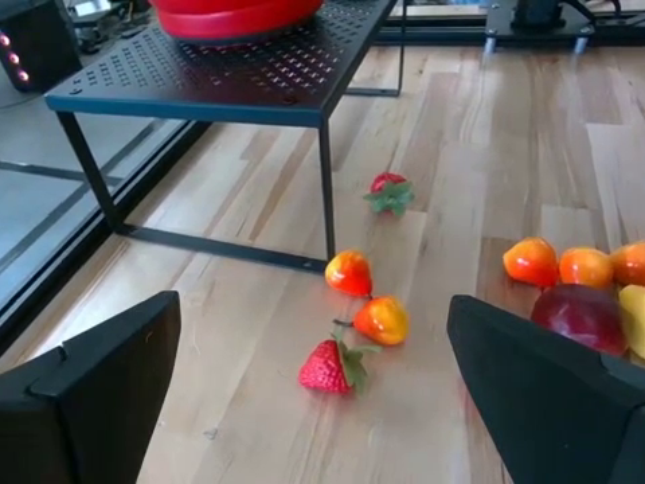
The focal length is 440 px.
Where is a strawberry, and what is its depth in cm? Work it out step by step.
Position in the image: (332, 374)
Endpoints: (312, 352), (365, 378)
Apparent size = √((365 − 312)² + (378 − 352)²) = 59 px
Real size ≈ 3.7 cm
Distance = focal length × real size ÷ apparent size = 440 × 3.7 ÷ 59 = 27.6 cm
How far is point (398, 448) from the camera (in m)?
0.240
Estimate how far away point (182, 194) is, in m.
0.447
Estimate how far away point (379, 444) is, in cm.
24.3
